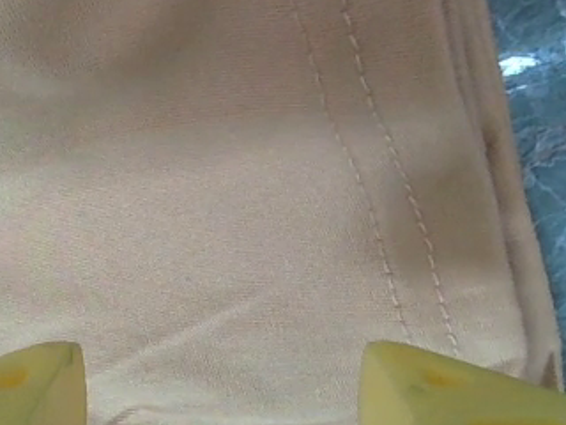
| Wrist image vertical direction from the gripper axis for the cloth at pixel [179, 126] | up |
| sensor-to-cloth at pixel [179, 126] distance | 10.3 centimeters |
| lateral gap from the gripper to the cloth at pixel [179, 126] | 0.6 centimeters to the left |
